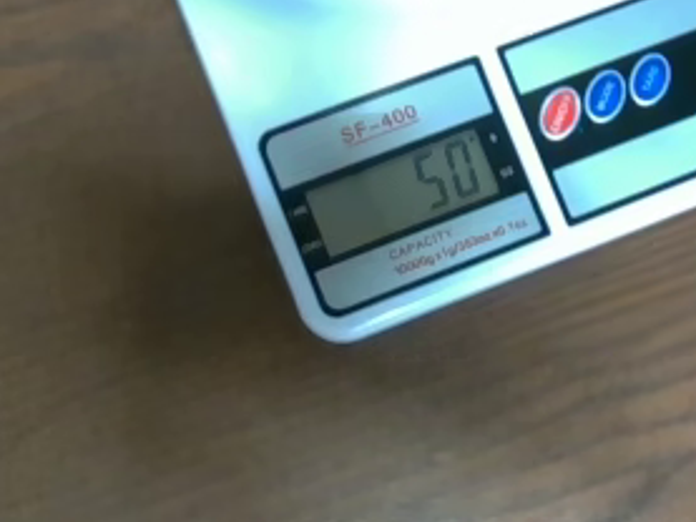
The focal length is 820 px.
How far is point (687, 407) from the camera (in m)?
0.236
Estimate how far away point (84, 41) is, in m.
0.247
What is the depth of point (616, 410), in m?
0.235
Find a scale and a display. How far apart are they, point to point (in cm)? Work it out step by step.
Scale: at (498, 99), depth ~ 23.1 cm
Display: at (435, 179), depth ~ 22.8 cm
Offset across the image ~ 3.0 cm
Depth offset = 23.1 - 22.8 = 0.3 cm
Straight-line distance = sqrt(offset across the image**2 + depth offset**2) = sqrt(3.0**2 + 0.3**2) = 3.0 cm
